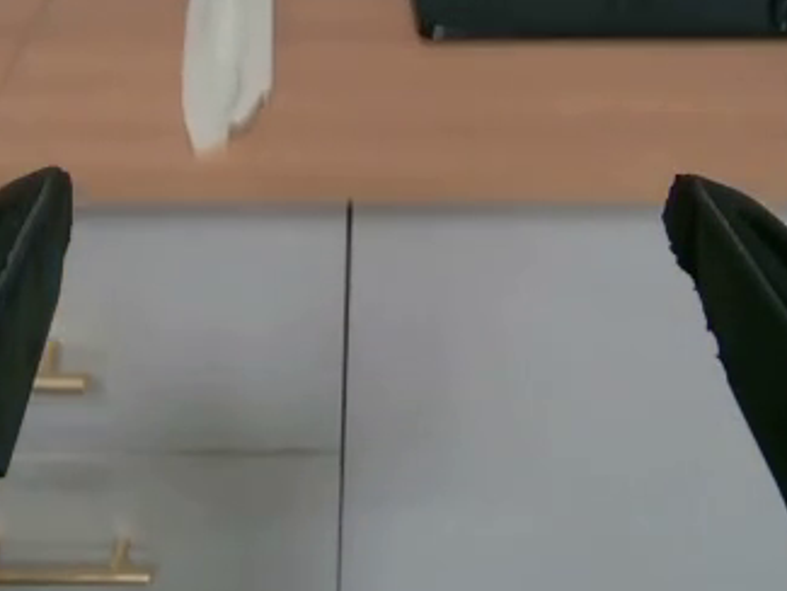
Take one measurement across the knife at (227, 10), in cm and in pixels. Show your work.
Actual size ≈ 4.4 cm
Endpoints: (187, 9), (274, 13)
Apparent size = √((274 - 187)² + (13 - 9)²) = 87 px
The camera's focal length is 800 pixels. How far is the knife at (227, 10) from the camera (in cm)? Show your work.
Depth = focal length × actual size / apparent size = 800 × 4.4 / 87 = 40.5 cm
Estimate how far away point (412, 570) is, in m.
0.667
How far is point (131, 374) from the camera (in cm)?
44.2
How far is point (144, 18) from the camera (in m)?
0.402
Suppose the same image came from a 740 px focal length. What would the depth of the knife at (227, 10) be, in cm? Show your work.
Depth = focal length × actual size / apparent size = 740 × 4.4 / 87 = 37.4 cm
